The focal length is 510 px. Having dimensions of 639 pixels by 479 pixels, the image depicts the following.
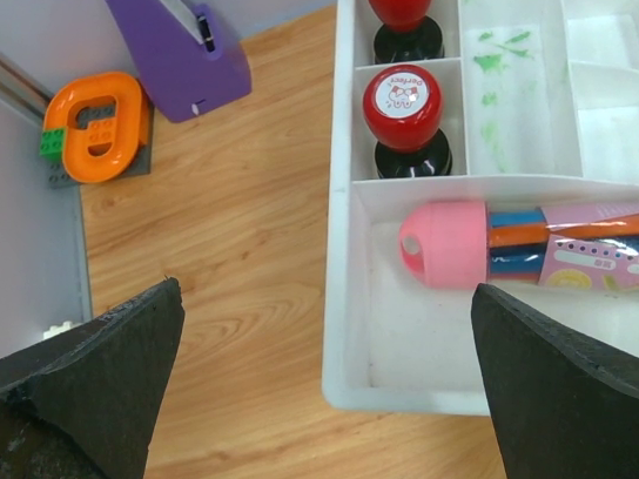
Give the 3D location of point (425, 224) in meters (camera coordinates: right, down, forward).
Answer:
(0.049, -0.007, 0.235)

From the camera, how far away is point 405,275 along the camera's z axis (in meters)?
0.267

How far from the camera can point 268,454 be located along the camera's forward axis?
457 mm

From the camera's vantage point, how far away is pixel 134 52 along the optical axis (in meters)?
0.502

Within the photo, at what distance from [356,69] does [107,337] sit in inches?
7.57

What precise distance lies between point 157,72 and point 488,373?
0.496 meters

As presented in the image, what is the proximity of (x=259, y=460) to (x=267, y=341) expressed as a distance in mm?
106

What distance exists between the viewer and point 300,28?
0.594 meters

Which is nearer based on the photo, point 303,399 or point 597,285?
point 597,285

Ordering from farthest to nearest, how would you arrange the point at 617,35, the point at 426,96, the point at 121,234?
1. the point at 121,234
2. the point at 617,35
3. the point at 426,96

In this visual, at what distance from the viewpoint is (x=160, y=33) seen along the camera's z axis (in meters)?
0.490

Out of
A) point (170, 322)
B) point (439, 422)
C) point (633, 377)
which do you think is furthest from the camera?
point (439, 422)

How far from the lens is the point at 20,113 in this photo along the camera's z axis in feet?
1.965

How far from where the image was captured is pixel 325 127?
0.545 meters

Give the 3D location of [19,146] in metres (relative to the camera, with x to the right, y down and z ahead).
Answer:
(-0.343, -0.107, 0.582)

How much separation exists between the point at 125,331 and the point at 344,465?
38.0 cm

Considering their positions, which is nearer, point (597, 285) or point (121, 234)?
point (597, 285)

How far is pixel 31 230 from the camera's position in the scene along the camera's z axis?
559mm

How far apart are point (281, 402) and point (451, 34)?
344 mm

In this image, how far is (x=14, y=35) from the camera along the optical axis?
542 millimetres

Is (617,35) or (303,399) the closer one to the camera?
(617,35)

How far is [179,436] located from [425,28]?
41.2 cm

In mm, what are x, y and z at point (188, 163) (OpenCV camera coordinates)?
(-147, -85, 572)
